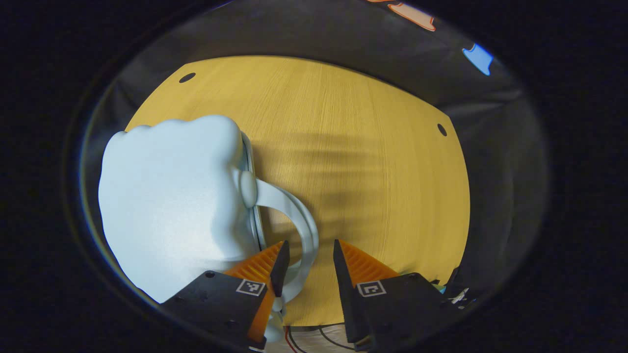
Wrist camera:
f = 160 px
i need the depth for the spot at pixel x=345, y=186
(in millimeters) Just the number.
260

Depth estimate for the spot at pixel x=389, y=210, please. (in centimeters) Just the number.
26.7

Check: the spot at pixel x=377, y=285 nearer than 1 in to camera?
Nope.

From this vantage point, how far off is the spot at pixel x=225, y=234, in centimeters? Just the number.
10.1

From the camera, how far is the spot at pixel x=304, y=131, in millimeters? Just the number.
271

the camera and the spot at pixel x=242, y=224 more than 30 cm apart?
Nope.

